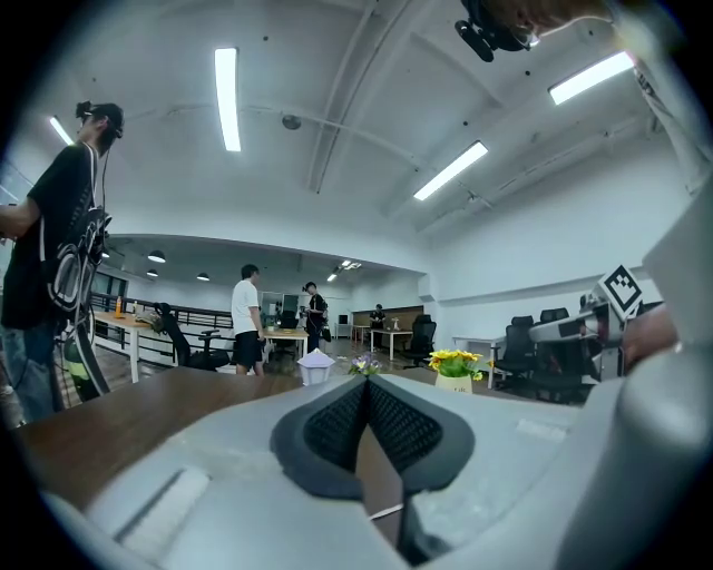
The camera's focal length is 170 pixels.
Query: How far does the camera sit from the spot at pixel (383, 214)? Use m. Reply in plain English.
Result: The camera is separated from the spot at pixel (383, 214) by 3.422 meters.
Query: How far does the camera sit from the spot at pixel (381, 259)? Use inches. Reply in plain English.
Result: Looking through the camera, the spot at pixel (381, 259) is about 127.3 inches away.
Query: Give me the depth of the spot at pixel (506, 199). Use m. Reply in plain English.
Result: Looking through the camera, the spot at pixel (506, 199) is about 2.151 meters away.
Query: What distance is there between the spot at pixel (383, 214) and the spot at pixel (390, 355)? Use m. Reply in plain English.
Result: The direct distance between the spot at pixel (383, 214) and the spot at pixel (390, 355) works out to 3.253 meters.
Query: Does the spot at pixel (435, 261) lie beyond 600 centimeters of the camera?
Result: No.
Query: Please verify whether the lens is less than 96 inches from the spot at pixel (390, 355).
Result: No.
